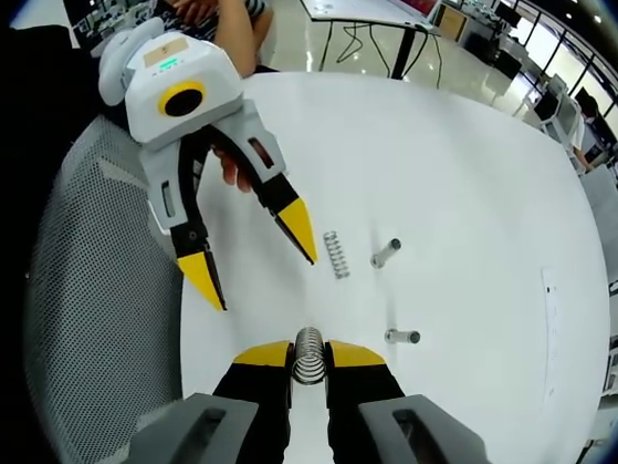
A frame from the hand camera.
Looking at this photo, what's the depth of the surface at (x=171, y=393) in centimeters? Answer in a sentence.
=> The surface at (x=171, y=393) sits 20.5 cm from the camera.
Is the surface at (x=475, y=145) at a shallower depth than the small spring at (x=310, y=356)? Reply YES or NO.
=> NO
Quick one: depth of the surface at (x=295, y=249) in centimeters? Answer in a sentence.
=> The distance between the camera and the surface at (x=295, y=249) comes out to 26.3 cm.
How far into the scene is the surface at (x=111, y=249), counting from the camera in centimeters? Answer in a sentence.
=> From the lens, the surface at (x=111, y=249) is about 17.9 cm away.
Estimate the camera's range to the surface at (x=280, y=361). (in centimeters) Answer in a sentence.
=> The distance between the lens and the surface at (x=280, y=361) is 8.6 cm.
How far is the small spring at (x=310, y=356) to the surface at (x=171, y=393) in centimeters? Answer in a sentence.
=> The distance from the small spring at (x=310, y=356) to the surface at (x=171, y=393) is 24.2 cm.
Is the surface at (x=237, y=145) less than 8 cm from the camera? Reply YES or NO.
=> NO
